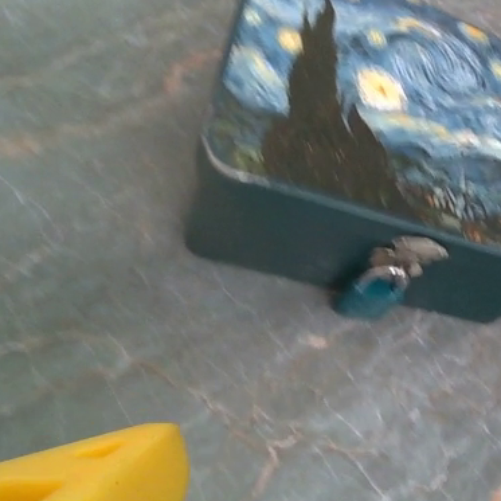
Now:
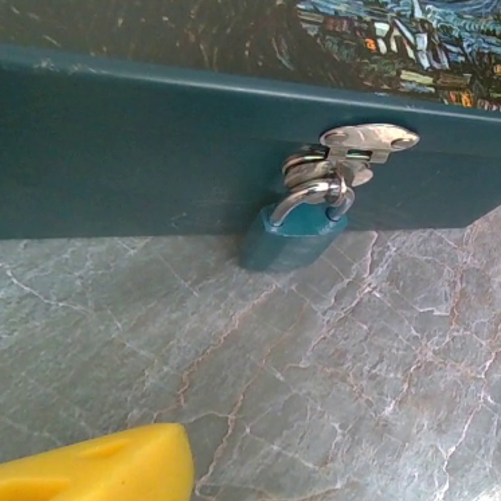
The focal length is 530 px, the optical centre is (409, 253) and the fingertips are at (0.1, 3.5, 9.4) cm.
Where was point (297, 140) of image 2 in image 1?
[379, 239]
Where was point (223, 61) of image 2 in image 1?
[354, 198]
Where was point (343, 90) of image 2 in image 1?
[408, 222]
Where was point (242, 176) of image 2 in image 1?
[345, 254]
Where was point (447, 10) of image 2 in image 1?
[481, 186]
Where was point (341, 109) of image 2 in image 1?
[407, 229]
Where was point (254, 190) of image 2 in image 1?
[351, 263]
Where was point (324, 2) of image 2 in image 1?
[411, 175]
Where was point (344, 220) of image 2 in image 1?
[402, 296]
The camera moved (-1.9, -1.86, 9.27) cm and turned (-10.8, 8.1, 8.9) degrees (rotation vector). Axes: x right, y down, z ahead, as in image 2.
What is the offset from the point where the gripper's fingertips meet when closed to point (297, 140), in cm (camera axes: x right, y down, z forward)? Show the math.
Match in image 1: (379, 239)
Lens distortion: small
Without the rotation = (379, 239) rotated by (10.8, -8.1, -8.9) degrees = (291, 147)
Parallax in y = 147 − 140 = 7 px, too small to triangulate
Estimated depth ≈ 10.5 cm
Right of the camera = (x − centre x) × depth / focal length = (297 − 409) × 10.5 / 530 = -2.2 cm
Down from the camera = (y − centre y) × depth / focal length = (140 − 253) × 10.5 / 530 = -2.2 cm
Offset = (right, down, depth) − fingertips = (-2.2, -2.2, 10.5) − (0.1, 3.5, 9.4) = (-2.3, -5.7, 1.1) cm
Between the fingers? no
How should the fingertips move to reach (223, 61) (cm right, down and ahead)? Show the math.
Match in image 1: (354, 198)
Lens distortion: small
Without the rotation = (354, 198) rotated by (10.8, -8.1, -8.9) degrees = (257, 107)
Parallax in y = 107 − 61 = 46 px
Pixels from centre = 107 − 253 = -146 px
Depth = (focal length × move down − pixels from centre × move ahead) / parallax = (530 × (-1.86) − (-146) × 9.27) / 46 = (-985.8 − (-1353.42)) / 46 = 367.62 / 46 = 8.0 cm
Right of the camera = (x − centre x) × depth / focal length = (223 − 409) × 8.0 / 530 = -2.8 cm
Down from the camera = (y − centre y) × depth / focal length = (61 − 253) × 8.0 / 530 = -2.9 cm
Offset = (right, down, depth) − fingertips = (-2.8, -2.9, 8.0) − (0.1, 3.5, 9.4) = (-2.9, -6.4, -1.4) cm
Between the fingers? no
